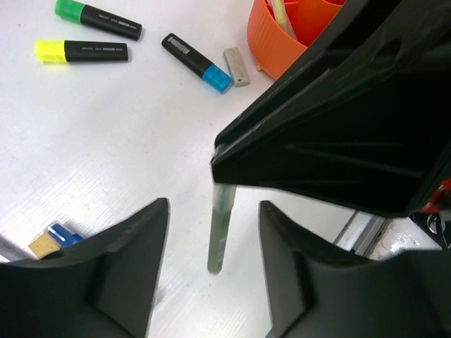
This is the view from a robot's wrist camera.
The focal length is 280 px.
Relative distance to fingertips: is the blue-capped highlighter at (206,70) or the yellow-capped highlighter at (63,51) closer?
the blue-capped highlighter
